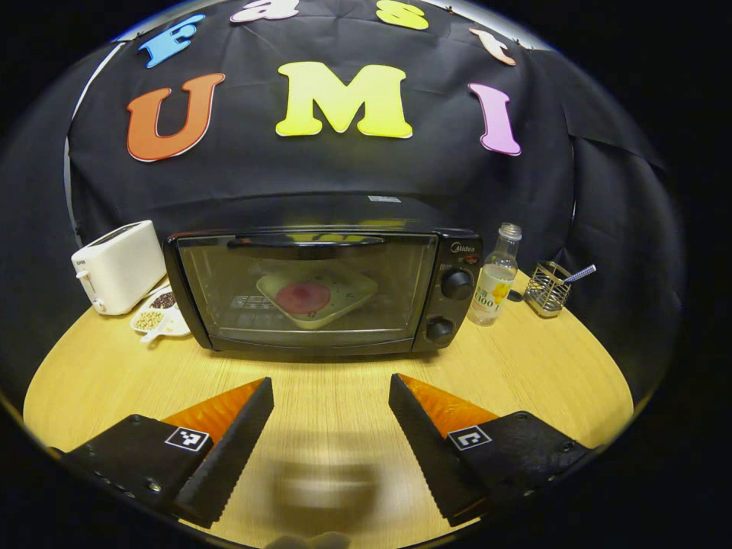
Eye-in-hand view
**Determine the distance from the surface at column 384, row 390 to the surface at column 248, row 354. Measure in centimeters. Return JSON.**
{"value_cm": 19.3}

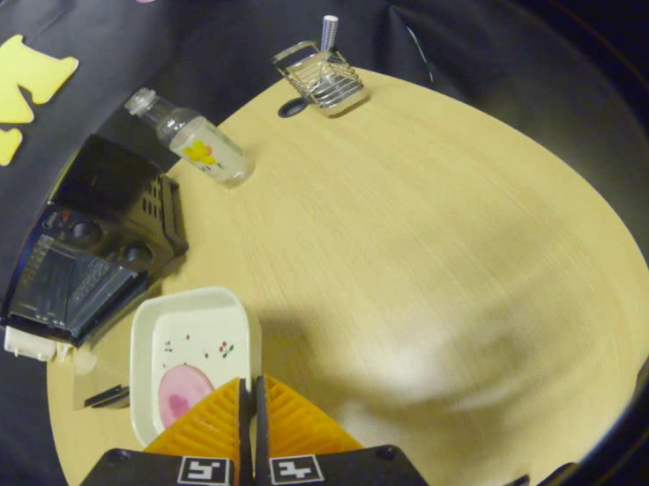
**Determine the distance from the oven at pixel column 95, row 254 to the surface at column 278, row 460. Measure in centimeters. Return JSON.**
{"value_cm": 32.6}

